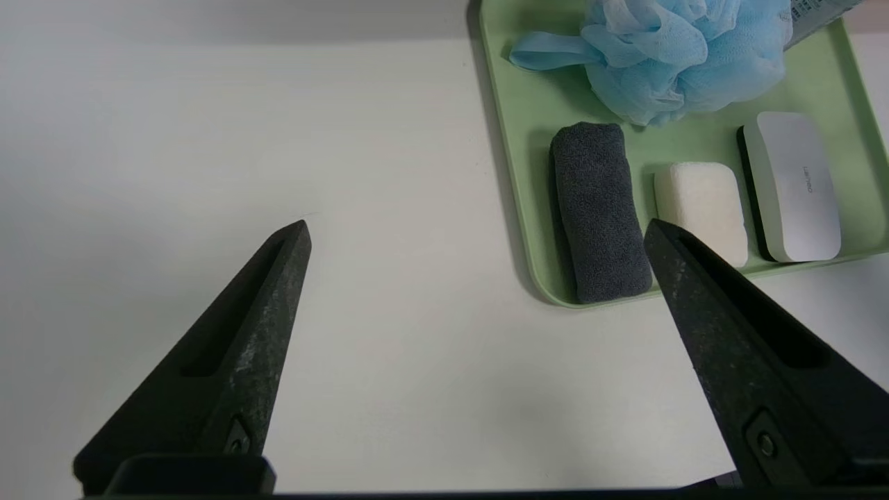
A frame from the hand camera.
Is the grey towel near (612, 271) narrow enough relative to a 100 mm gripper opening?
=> Yes.
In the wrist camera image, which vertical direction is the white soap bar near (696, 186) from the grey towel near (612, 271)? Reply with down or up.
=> up
